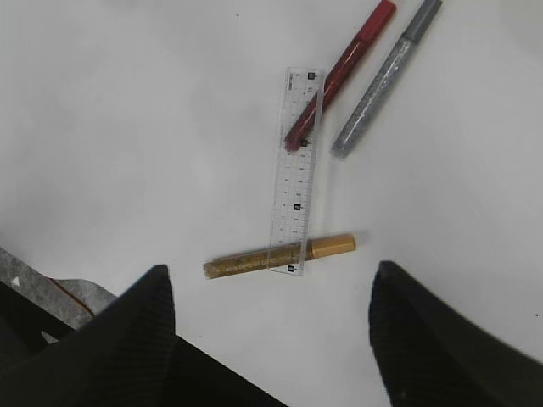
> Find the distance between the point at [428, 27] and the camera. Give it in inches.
11.9 inches
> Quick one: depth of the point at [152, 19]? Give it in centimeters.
35.8 centimeters
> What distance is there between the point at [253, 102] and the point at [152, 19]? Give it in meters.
0.115 meters
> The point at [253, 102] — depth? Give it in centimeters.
34.0 centimeters
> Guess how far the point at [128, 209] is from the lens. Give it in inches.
15.1 inches
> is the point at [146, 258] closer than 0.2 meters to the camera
no
